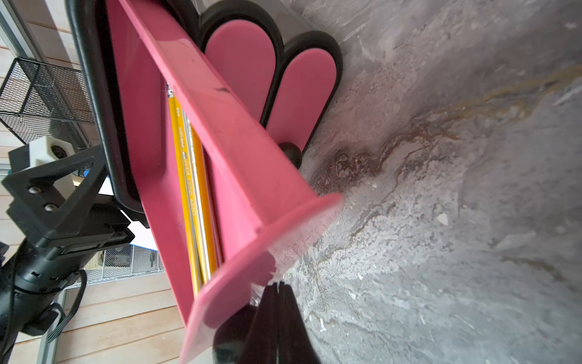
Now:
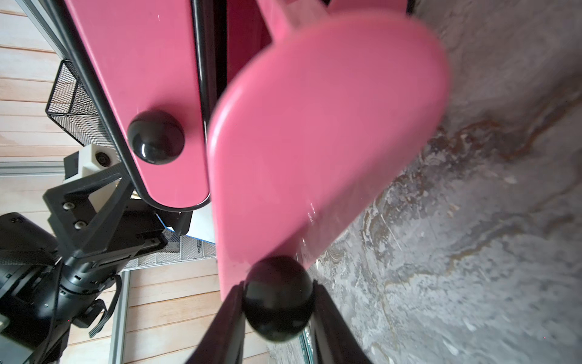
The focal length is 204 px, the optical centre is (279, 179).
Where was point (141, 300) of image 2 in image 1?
[78, 323]
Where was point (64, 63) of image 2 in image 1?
[17, 61]
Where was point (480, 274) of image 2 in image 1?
[364, 243]
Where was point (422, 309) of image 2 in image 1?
[338, 274]
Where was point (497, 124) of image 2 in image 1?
[369, 154]
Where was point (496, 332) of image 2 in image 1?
[371, 276]
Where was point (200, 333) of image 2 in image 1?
[148, 354]
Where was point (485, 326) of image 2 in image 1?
[366, 274]
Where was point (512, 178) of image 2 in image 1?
[375, 185]
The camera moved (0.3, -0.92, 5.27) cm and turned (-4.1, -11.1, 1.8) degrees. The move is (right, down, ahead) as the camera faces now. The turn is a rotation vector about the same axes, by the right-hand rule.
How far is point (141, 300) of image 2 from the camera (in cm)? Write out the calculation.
In image 1: (78, 323)
Lens distortion: small, but non-square pixels can throw off triangulation
Estimated depth ≈ 64.8 cm
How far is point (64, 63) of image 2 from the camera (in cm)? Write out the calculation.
In image 1: (17, 61)
Lens distortion: small, but non-square pixels can throw off triangulation
Estimated depth ≈ 36.2 cm
